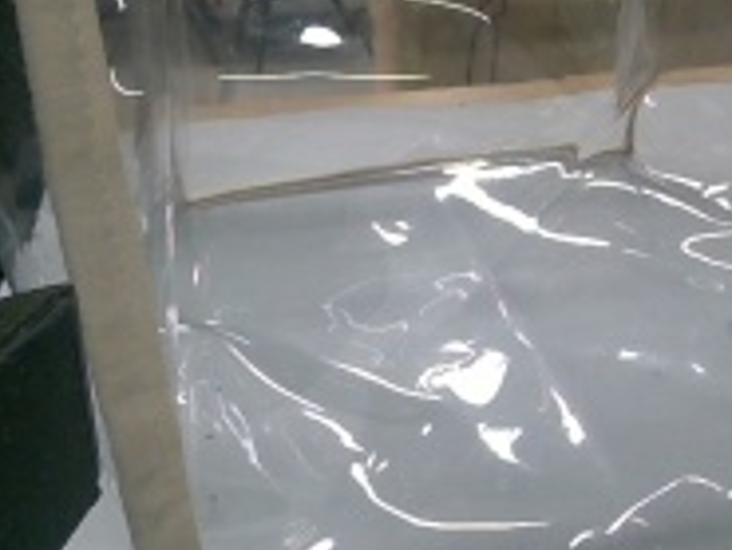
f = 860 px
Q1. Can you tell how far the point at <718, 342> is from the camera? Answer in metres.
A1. 0.251 m

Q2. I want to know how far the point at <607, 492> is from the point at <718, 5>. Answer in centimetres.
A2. 38.0 cm

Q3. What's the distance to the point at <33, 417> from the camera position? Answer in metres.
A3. 0.082 m

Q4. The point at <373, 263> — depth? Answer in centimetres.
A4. 30.5 cm

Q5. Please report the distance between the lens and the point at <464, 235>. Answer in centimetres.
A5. 32.1 cm

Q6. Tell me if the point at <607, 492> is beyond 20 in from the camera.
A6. No

